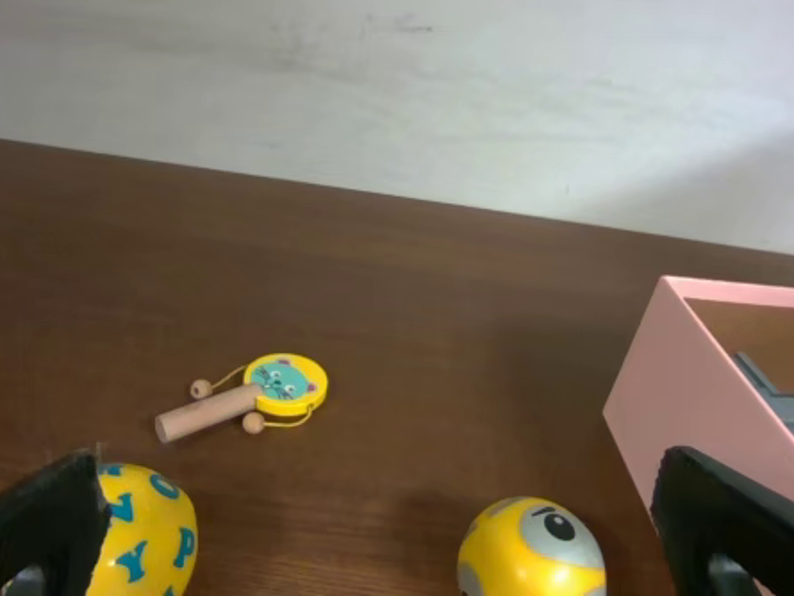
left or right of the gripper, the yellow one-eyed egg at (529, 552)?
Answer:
right
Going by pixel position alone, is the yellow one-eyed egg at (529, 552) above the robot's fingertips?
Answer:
no
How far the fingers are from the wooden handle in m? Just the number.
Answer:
0.236
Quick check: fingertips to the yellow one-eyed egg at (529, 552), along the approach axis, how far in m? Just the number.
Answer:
0.078
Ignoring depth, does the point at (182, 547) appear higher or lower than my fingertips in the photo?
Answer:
lower
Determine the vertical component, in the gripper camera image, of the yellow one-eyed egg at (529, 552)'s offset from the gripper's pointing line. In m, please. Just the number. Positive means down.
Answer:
0.115
